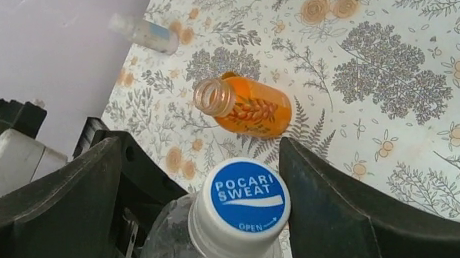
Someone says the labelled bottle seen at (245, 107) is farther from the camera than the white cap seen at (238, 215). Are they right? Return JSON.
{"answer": "yes"}
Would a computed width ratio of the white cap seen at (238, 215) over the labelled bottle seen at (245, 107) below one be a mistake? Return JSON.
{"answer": "no"}
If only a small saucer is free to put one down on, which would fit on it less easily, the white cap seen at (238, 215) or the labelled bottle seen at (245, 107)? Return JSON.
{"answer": "the labelled bottle"}
